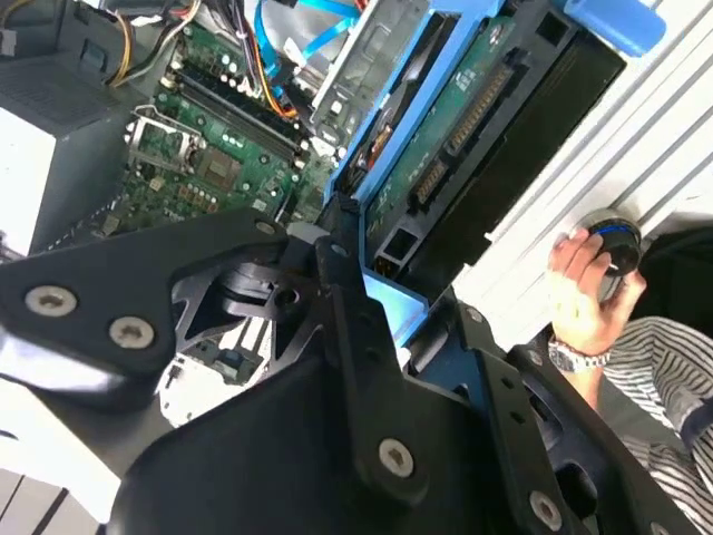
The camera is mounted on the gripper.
### Looking at this photo, what's the depth of the spot at pixel 545,458?
7.8 centimetres.

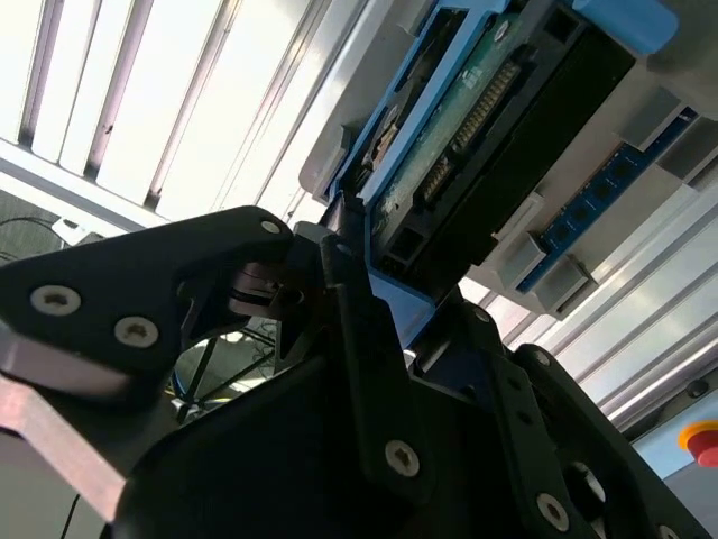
### Looking at this photo, what's the depth of the spot at pixel 379,434?
6.7 centimetres.

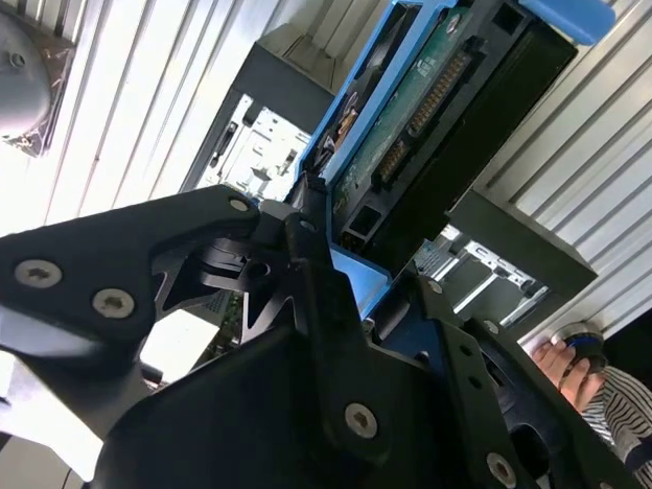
### Looking at this photo, what's the depth of the spot at pixel 113,232?
8.0 centimetres.

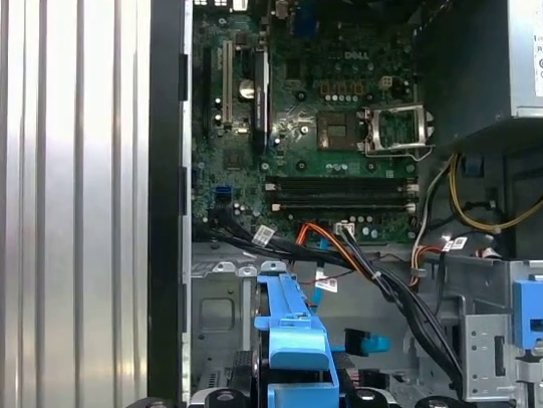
### Looking at this photo, what's the depth of the spot at pixel 297,269?
38.2 centimetres.

